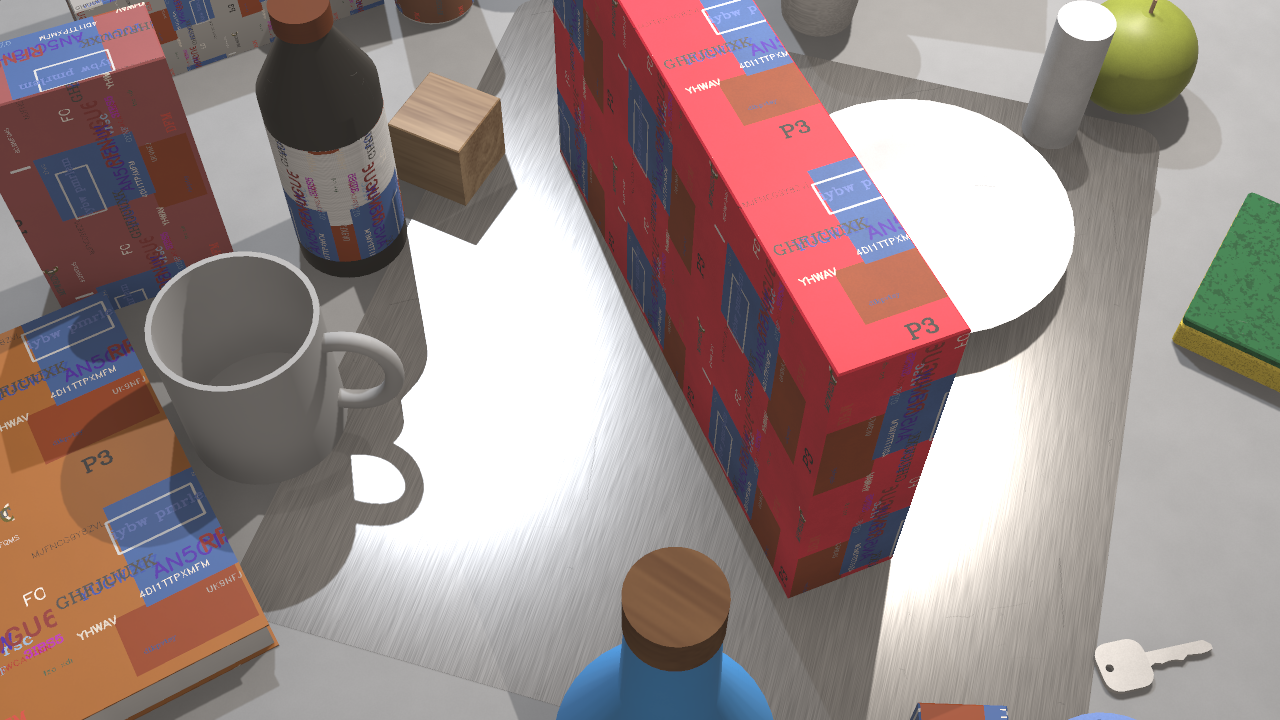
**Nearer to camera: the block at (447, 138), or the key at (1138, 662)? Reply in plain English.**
The key, I think.

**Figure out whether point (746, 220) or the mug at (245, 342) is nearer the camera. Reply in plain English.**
Point (746, 220).

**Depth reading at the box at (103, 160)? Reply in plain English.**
Estimated at 28.9 in.

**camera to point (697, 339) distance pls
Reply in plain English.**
Approximately 28.8 in.

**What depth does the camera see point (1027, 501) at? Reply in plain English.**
About 29.9 in.

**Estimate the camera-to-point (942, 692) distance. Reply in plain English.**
The camera is 27.6 in from point (942, 692).

